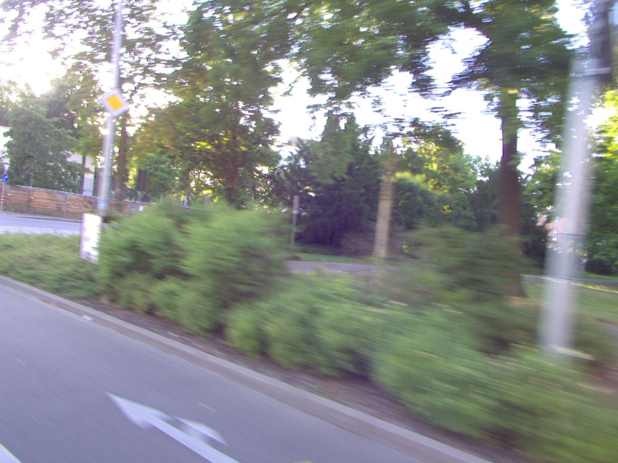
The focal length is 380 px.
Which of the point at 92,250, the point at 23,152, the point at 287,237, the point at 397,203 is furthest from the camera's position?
the point at 23,152

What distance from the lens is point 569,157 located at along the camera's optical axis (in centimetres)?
385

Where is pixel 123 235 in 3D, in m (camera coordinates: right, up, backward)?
(-2.93, -0.06, -6.24)

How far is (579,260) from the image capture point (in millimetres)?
3769

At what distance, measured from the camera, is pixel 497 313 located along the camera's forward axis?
5157 millimetres

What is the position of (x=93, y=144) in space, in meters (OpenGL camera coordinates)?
(-5.88, 2.30, -10.87)

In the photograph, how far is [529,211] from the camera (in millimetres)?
38594

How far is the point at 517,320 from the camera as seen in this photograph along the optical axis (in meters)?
5.32

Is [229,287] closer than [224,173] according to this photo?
Yes

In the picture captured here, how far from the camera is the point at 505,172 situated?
11.5 meters

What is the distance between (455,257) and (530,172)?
602 cm

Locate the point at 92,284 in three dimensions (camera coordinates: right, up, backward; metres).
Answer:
(-3.61, -0.86, -6.59)

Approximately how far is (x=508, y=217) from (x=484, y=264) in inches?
276

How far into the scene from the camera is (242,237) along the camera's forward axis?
4.91m

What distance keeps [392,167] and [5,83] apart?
916 cm

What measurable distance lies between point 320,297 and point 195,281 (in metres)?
1.77

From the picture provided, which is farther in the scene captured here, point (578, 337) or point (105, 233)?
point (105, 233)

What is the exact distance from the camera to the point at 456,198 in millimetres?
35872

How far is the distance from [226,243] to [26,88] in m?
8.23

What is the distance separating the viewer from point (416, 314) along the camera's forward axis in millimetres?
4766

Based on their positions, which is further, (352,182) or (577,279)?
(352,182)

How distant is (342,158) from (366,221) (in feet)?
34.8

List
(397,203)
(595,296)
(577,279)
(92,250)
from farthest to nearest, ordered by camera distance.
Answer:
(397,203) → (595,296) → (92,250) → (577,279)
